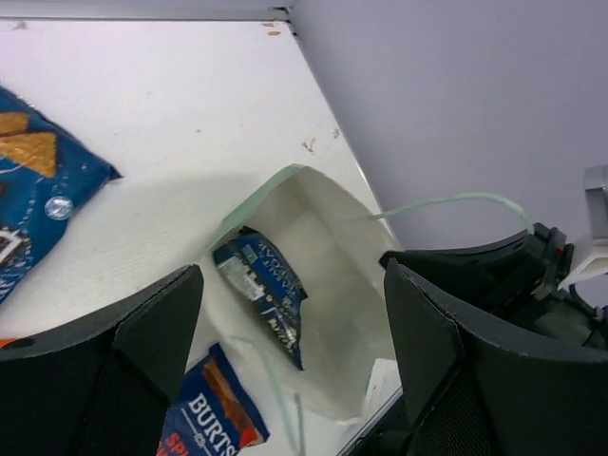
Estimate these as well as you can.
Operator: In image terms, is the bag near (x=349, y=237) left of the end effector? Return a boolean.
Robot: False
Operator: Relative to the gripper, how far over to the left or right is the dark blue packet near (x=49, y=175)?
Robot: 10.3 inches to the left
Operator: how far do I still have to push forward to be even with the dark blue packet near (x=49, y=175)
Robot: Approx. 8.6 inches
Operator: How far in front of the end effector tip, along its axis, is the bag near (x=349, y=237)?
Robot: Approx. 5.5 inches
